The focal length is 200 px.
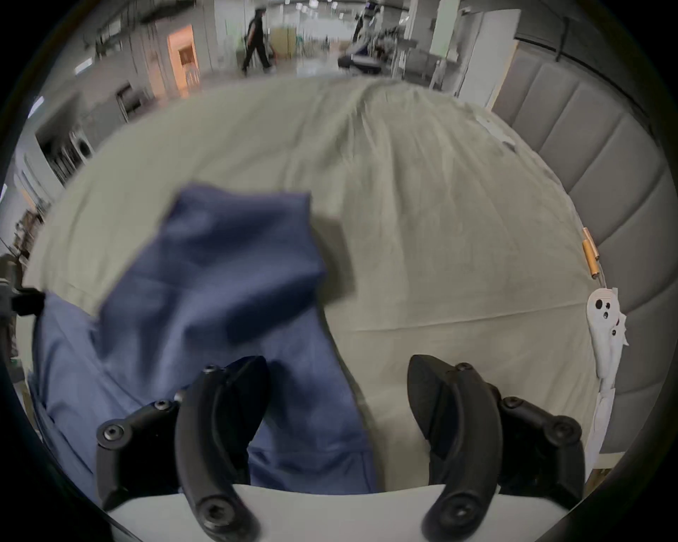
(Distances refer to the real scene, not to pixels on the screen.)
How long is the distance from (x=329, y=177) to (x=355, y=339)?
0.426 ft

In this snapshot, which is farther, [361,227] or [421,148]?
[421,148]

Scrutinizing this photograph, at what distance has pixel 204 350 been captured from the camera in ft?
0.350

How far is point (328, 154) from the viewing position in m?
0.175

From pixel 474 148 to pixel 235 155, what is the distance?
332 millimetres

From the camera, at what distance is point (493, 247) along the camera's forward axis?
0.141m

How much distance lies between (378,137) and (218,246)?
0.672 ft

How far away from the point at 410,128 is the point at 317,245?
9.24 inches

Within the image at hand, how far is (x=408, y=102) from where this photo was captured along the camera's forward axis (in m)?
0.287

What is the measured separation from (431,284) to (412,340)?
0.040 metres

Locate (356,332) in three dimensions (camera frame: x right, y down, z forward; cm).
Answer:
(0.9, 3.4, 10.6)

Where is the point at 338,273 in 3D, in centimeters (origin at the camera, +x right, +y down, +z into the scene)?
(0.0, 0.2, 12.2)

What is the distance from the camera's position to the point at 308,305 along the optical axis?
0.122 metres

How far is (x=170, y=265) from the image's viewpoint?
0.396 ft

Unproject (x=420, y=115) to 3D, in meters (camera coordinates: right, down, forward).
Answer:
(0.139, -0.266, 0.256)

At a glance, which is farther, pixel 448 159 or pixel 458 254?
pixel 448 159

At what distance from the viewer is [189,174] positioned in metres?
0.159

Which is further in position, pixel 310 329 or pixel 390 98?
pixel 390 98

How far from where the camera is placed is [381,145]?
191 mm

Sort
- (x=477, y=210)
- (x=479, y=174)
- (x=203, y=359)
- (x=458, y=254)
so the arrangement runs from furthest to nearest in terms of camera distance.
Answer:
1. (x=479, y=174)
2. (x=477, y=210)
3. (x=458, y=254)
4. (x=203, y=359)

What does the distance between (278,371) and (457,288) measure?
12.8 centimetres

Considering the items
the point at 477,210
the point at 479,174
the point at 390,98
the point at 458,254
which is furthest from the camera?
the point at 390,98

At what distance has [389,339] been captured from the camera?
4.15 inches
